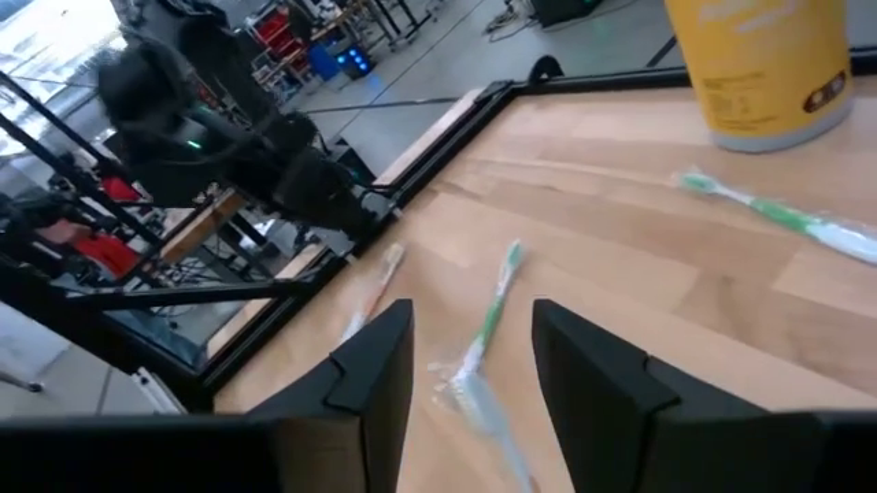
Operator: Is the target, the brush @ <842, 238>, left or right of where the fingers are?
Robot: right
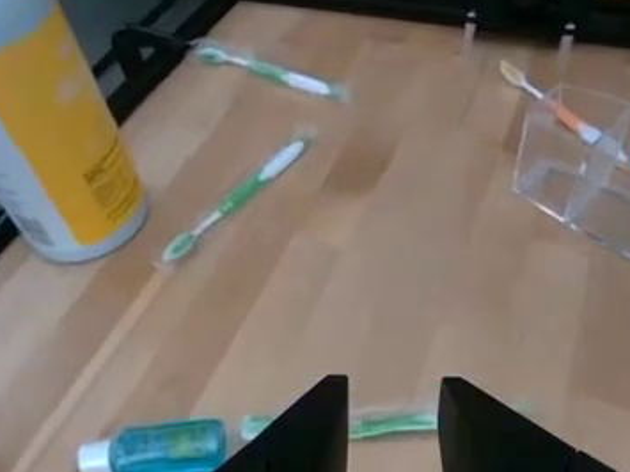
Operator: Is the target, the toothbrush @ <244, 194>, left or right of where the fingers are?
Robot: left
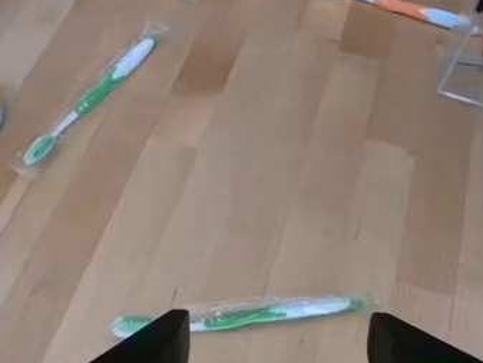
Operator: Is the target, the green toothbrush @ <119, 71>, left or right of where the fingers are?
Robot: left
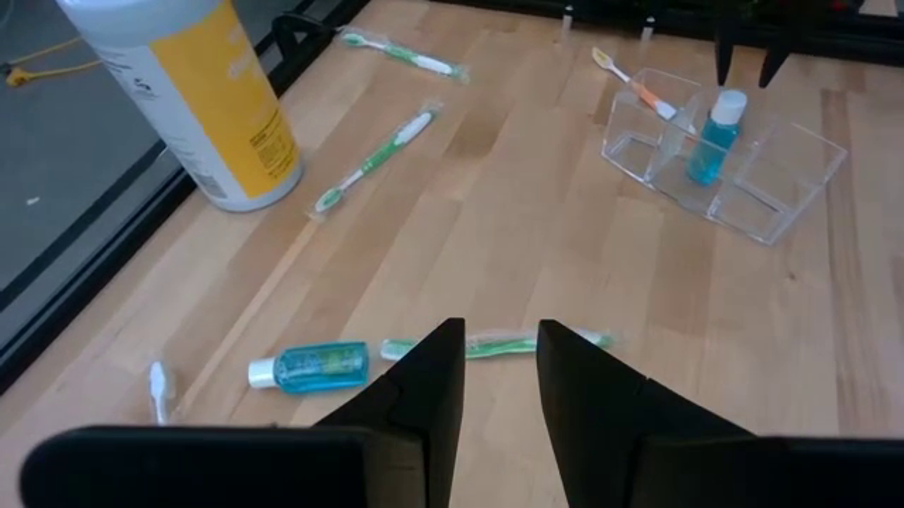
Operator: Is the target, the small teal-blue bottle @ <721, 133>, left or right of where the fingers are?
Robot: right
